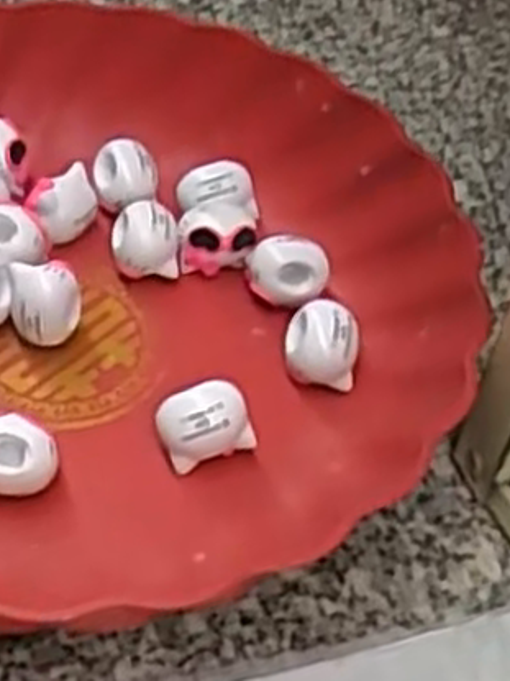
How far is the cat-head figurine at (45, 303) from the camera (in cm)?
37.4
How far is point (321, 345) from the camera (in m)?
0.36
